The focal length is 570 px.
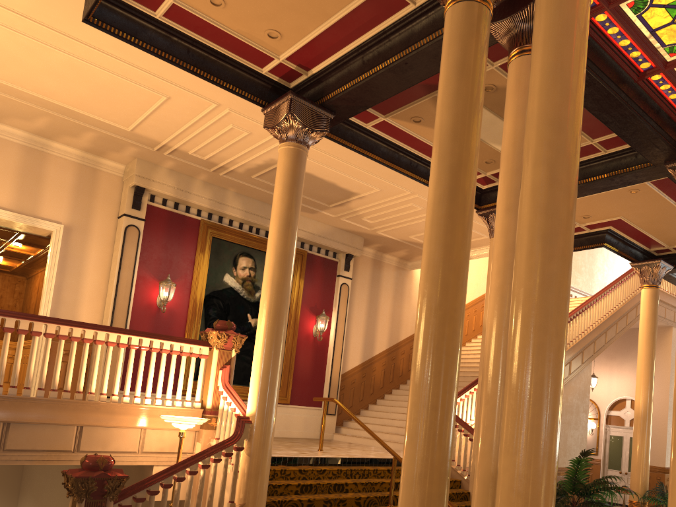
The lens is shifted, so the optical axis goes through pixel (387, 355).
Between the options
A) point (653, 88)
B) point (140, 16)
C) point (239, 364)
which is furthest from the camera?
point (239, 364)

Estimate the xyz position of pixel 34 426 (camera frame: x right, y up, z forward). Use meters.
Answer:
(-3.79, -0.77, 6.26)

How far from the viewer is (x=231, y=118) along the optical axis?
27.5 feet

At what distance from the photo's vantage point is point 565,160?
3484 mm

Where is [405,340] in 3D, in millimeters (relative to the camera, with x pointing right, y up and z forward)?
(596, 414, 15366)

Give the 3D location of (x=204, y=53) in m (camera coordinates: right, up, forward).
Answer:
(-2.09, 3.44, 6.54)

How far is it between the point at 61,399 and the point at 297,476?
121 inches

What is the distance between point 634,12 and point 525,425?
4.41m

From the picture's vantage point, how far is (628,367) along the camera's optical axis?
18.8 meters

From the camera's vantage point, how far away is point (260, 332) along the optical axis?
674 cm

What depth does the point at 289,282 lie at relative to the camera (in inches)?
271

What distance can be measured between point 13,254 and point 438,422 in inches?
450

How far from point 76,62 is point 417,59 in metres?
4.51

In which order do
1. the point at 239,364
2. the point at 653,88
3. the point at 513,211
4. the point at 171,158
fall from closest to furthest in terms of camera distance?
the point at 513,211
the point at 653,88
the point at 171,158
the point at 239,364

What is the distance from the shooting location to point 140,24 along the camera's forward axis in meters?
6.09

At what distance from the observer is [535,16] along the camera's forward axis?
3749mm

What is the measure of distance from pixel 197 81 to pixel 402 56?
3.08 m

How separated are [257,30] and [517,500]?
5615 millimetres

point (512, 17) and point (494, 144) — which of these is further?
point (494, 144)

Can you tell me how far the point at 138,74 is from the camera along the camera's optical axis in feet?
24.3

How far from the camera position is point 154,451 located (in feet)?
23.4

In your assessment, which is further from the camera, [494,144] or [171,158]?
[171,158]

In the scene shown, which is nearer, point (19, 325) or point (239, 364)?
point (19, 325)
